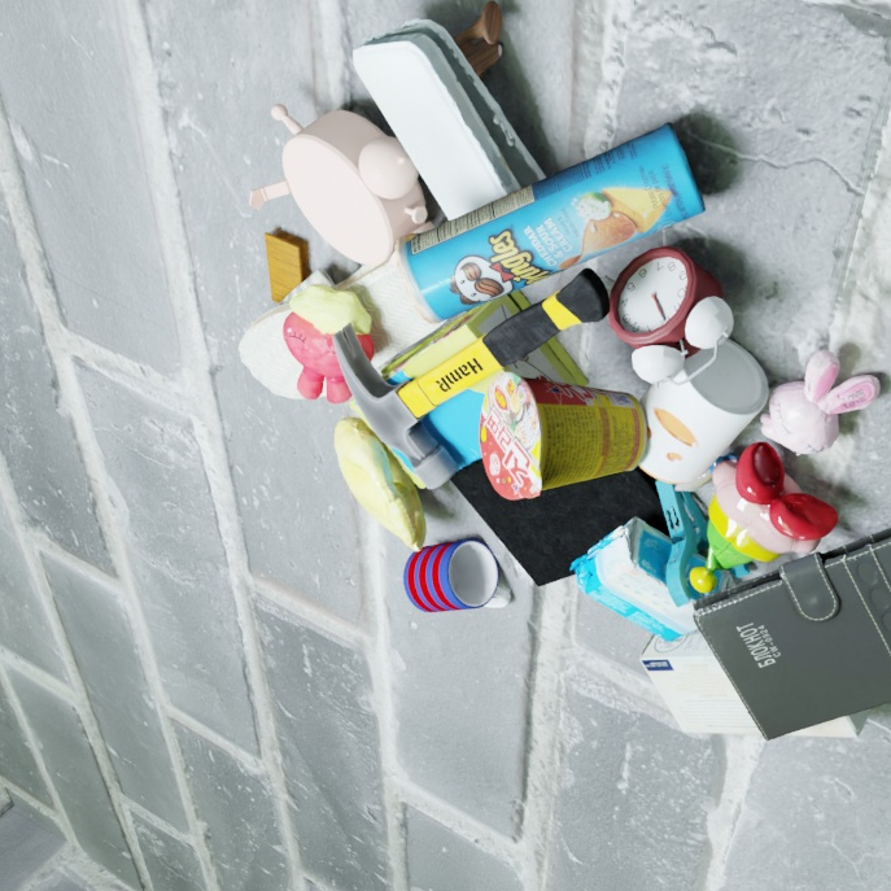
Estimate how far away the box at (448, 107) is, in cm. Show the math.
Edge pixels: (391, 31), (496, 199)
Physical size across the view: about 15.7 cm
Apparent size = sqrt((496 - 391)^2 + (199 - 31)^2) = 198 px
Focal length: about 1190 px
Depth = focal length * physical size / apparent size = 1190 * 15.7 / 198 = 94.4 cm
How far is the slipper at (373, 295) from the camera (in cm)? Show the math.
Edge pixels: (252, 377), (413, 278)
Physical size across the view: about 18.5 cm
Apparent size = sqrt((413 - 252)^2 + (377 - 278)^2) = 189 px
Depth = focal length * physical size / apparent size = 1190 * 18.5 / 189 = 116.5 cm
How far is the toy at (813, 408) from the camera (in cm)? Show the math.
Edge pixels: (870, 374), (795, 453)
Physical size across the view: about 8.7 cm
Apparent size = sqrt((870 - 795)^2 + (453 - 374)^2) = 109 px
Depth = focal length * physical size / apparent size = 1190 * 8.7 / 109 = 95.0 cm
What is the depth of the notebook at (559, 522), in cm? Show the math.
Edge pixels: (451, 481), (656, 493)
Physical size across the view: about 20.4 cm
Apparent size = sqrt((656 - 451)^2 + (493 - 481)^2) = 205 px
Depth = focal length * physical size / apparent size = 1190 * 20.4 / 205 = 118.4 cm
